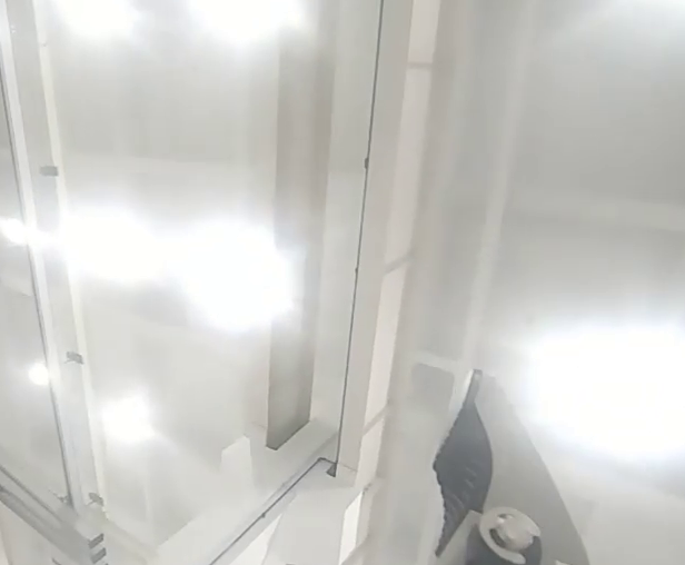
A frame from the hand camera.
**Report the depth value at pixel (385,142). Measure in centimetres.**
About 578.6 centimetres

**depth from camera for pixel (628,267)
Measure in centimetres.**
About 675.5 centimetres

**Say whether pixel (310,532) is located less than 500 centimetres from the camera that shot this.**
Nope

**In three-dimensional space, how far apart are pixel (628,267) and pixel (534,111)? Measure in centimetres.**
About 203.8 centimetres

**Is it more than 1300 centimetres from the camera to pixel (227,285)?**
Nope

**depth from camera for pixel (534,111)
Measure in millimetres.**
About 6309 millimetres

